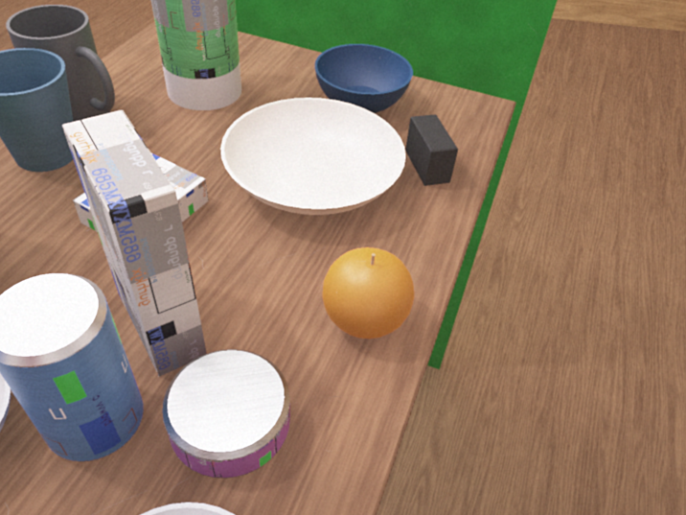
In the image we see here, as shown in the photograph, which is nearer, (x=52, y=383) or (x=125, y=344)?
(x=52, y=383)

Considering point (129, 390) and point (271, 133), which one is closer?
point (129, 390)

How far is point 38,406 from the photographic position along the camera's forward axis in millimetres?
346

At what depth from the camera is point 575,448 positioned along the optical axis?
4.446 feet

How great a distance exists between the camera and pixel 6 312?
33.5 cm

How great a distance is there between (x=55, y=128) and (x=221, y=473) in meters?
0.38

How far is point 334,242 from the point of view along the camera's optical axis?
1.842 feet

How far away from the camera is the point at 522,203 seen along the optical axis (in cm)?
195.2

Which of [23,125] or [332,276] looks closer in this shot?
[332,276]

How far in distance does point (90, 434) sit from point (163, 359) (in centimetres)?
7.7

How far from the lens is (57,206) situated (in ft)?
1.88

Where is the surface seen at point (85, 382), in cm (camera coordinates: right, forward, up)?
(-14.8, 34.3, -7.1)

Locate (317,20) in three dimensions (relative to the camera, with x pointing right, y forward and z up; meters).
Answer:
(-0.041, 0.972, 0.385)

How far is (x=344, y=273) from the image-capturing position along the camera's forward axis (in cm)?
45.0

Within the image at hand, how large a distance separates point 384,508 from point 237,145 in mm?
917

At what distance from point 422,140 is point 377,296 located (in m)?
0.24

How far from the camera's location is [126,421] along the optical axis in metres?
0.40
